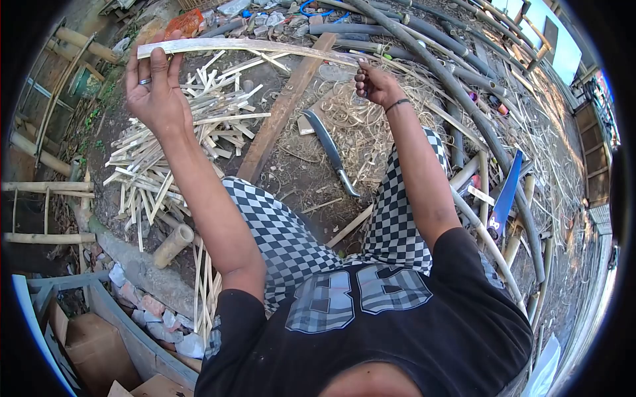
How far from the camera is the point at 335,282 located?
0.345 metres

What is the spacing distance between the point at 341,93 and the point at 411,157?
54.2 cm

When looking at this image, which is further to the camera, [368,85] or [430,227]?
[368,85]

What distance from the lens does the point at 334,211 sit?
72.6cm

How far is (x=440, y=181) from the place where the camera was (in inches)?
12.21

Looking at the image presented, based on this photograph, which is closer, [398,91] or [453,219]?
[453,219]

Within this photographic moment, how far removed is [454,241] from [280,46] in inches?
15.74

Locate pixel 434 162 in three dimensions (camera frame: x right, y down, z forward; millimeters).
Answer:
(213, -60, 317)

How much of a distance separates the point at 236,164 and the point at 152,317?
2.778ft

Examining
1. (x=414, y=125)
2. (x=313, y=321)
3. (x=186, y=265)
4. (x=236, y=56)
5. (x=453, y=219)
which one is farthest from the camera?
(x=236, y=56)

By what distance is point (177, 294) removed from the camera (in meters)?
0.616

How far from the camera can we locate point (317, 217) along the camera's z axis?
0.730 metres

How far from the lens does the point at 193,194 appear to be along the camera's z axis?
9.52 inches

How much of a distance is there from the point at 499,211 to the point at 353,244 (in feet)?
2.358

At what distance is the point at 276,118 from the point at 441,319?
2.510ft

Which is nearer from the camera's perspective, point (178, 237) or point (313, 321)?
point (313, 321)

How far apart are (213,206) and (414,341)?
29.9 centimetres

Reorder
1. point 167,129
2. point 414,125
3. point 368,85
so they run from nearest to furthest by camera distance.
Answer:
point 167,129, point 414,125, point 368,85

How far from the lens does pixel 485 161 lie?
668 mm

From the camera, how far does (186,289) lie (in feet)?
2.114

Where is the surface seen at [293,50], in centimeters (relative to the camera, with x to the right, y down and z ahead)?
(-3.6, -24.2, 27.5)

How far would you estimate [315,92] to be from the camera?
785mm

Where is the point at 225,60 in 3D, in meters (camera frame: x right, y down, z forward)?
(-0.502, -0.754, 0.869)
